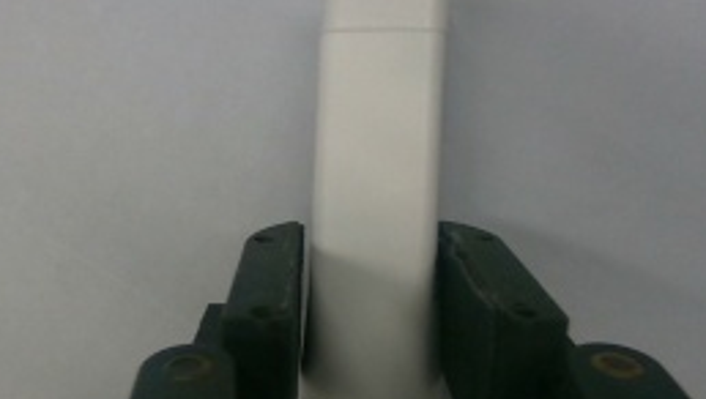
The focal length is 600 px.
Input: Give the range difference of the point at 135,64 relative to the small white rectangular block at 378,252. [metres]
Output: 0.038 metres
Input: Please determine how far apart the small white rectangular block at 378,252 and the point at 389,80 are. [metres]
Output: 0.023 metres
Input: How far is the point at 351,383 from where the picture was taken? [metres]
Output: 0.081 metres
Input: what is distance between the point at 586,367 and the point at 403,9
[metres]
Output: 0.049 metres
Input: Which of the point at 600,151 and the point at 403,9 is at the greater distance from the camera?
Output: The point at 600,151
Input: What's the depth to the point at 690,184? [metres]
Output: 0.106 metres
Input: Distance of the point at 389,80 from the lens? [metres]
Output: 0.080 metres
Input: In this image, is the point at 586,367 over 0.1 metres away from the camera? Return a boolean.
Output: False
